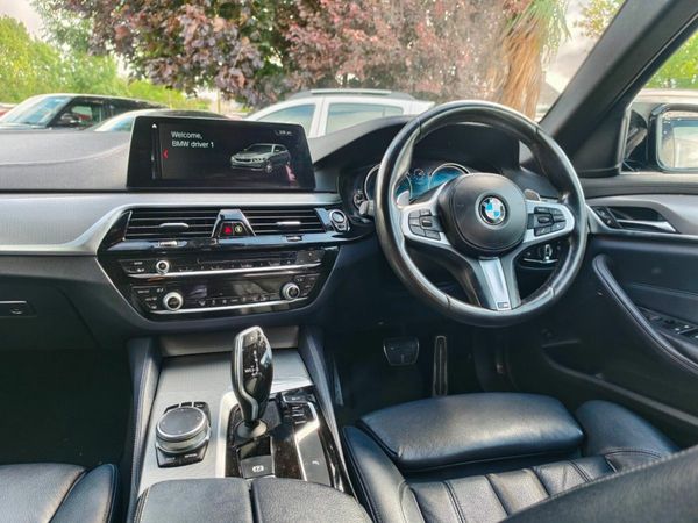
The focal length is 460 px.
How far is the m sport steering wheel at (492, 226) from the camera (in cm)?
77.5
